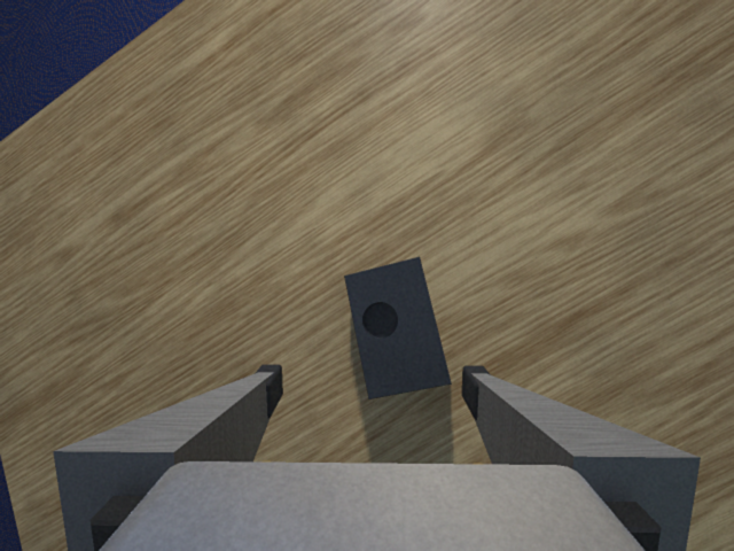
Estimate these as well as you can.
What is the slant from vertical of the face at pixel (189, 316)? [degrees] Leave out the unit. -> 90
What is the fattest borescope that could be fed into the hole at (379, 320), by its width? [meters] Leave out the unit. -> 0.021
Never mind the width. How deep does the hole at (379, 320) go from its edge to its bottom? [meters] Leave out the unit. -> 0.009
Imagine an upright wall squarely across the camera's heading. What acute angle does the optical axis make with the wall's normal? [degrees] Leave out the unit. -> 75
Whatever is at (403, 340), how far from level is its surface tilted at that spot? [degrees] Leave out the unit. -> 0
